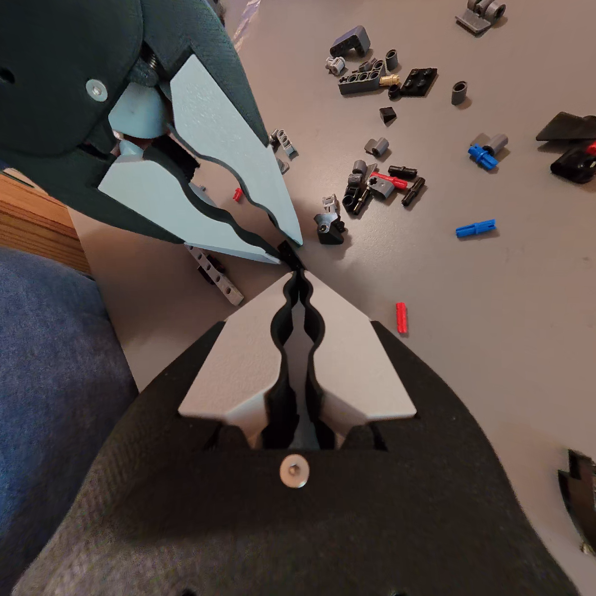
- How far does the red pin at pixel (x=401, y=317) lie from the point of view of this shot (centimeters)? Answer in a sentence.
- Along the camera's viewing axis, the red pin at pixel (x=401, y=317) is 13 centimeters out.
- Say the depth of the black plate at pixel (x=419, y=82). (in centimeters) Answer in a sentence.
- The black plate at pixel (x=419, y=82) has a depth from the camera of 15 centimeters.
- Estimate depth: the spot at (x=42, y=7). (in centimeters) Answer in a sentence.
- The spot at (x=42, y=7) lies at roughly 7 centimeters from the camera.
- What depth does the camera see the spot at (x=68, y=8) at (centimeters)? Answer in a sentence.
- From where the picture was taken, the spot at (x=68, y=8) is about 7 centimeters away.
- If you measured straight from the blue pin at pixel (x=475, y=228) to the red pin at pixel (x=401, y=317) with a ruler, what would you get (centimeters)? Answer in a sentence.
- The real-world distance between the blue pin at pixel (x=475, y=228) and the red pin at pixel (x=401, y=317) is approximately 6 centimeters.
